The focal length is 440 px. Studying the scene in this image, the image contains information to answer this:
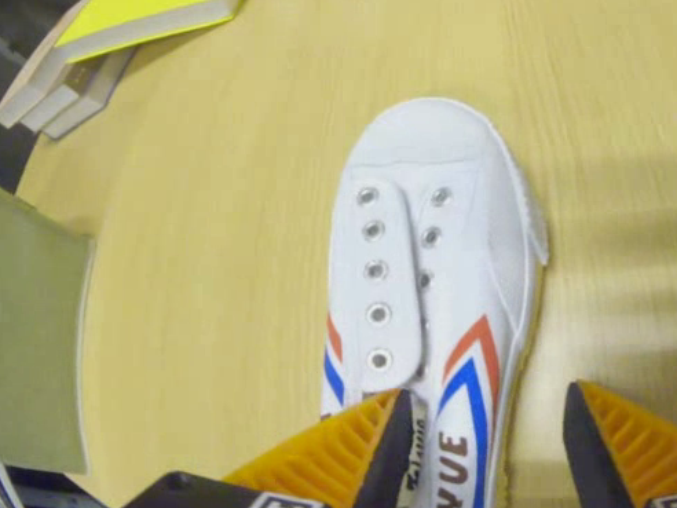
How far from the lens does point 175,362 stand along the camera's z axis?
0.914ft

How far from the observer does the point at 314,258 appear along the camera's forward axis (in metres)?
0.243

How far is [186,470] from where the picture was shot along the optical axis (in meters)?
0.247

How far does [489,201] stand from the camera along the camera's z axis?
0.155m

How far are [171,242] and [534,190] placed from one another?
261 millimetres

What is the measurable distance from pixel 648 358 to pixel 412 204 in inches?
4.66

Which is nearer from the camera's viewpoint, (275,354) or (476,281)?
(476,281)

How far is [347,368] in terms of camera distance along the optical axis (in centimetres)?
15.9

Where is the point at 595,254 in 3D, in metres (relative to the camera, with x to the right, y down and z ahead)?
(0.106, 0.002, 0.163)

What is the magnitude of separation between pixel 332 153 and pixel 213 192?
0.342 ft

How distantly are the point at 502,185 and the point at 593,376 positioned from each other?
95 millimetres

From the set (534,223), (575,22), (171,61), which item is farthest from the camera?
(171,61)

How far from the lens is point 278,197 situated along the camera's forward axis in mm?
276

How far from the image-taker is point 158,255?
32.9cm

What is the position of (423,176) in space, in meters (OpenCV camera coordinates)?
(0.033, -0.035, 0.172)

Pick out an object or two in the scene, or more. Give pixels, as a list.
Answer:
- grey-green flat panel (7, 326)

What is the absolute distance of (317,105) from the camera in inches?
11.53

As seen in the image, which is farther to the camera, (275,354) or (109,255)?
(109,255)
